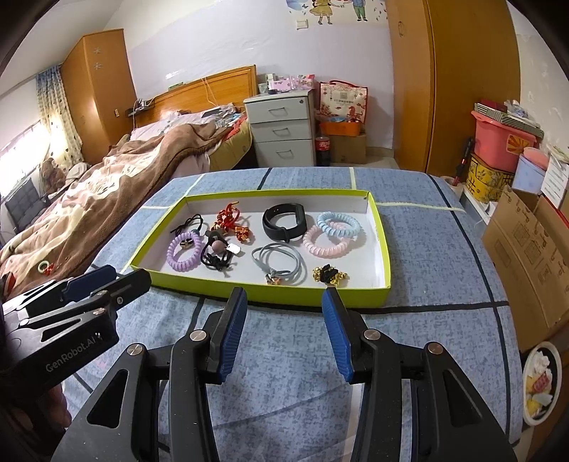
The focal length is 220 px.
Q1. So how far away from us is the surface at x=130, y=86 in this picture, in cm? Format: JSON
A1. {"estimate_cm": 149.6}

Q2. Now determine: the surface at x=407, y=71 or the surface at x=366, y=218, which is farther from the camera? Format: JSON
A2. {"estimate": "surface at x=407, y=71"}

Q3. Range to the surface at x=331, y=316, in cm? Format: JSON
A3. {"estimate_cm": 9.7}

Q4. is the surface at x=355, y=301 closer than 10 centimeters to the camera
Format: JSON
A4. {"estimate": false}

